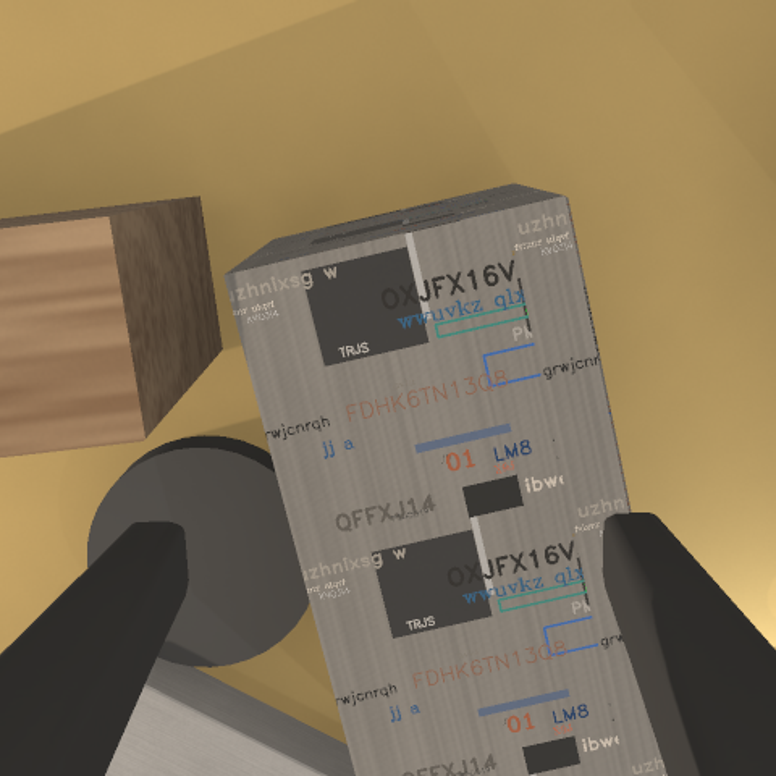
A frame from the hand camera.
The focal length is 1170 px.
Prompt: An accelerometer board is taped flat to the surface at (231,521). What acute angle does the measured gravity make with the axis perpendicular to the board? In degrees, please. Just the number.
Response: 0

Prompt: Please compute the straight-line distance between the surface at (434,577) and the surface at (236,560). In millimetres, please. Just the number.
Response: 85

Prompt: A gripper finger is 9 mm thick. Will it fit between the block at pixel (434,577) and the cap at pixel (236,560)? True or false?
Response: false

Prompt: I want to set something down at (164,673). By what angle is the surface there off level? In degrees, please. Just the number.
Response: 90

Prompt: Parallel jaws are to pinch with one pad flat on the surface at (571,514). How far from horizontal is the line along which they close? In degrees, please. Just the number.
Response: 90

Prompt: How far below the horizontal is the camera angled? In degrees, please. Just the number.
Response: 79

